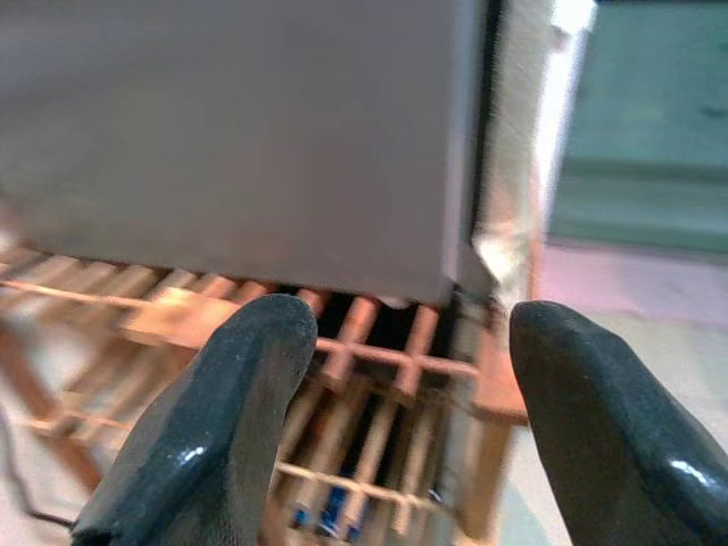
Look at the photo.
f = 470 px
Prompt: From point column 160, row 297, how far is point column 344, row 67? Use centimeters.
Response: 25.6 cm.

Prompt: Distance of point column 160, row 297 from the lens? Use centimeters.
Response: 39.6 cm.

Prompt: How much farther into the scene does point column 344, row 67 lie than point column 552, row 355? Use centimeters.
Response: 17.2 cm.

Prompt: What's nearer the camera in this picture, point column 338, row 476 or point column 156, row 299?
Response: Point column 156, row 299.

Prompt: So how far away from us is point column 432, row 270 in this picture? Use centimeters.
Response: 32.1 cm.

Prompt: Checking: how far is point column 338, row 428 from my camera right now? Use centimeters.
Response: 49.0 cm.

